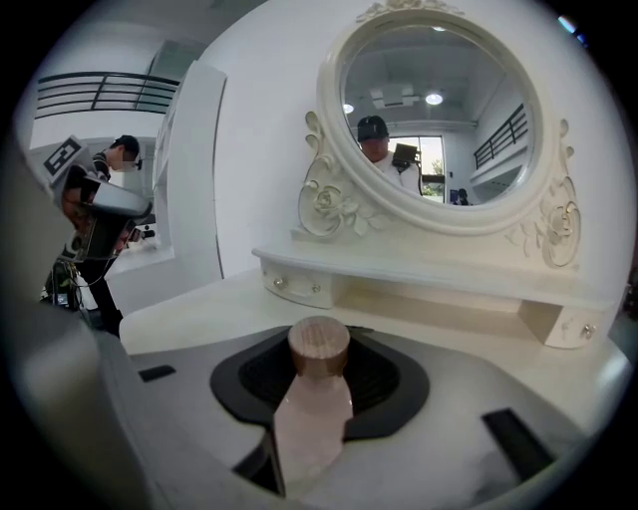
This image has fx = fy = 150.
Range to the spot at (339, 280)?

25.6 cm

Range to the spot at (365, 250)?

30.2 cm

Range to the spot at (397, 311)?

23.5 cm

Range to the spot at (205, 235)?

70.2 cm

Range to the spot at (249, 228)?

57.6 cm

Range to the spot at (433, 197)?

22.7 cm

What's the distance from my viewpoint to the spot at (205, 201)?

66.8 cm

If you measured straight from the spot at (205, 201) to the spot at (339, 280) with a ruler, what would you get?

83.1 cm

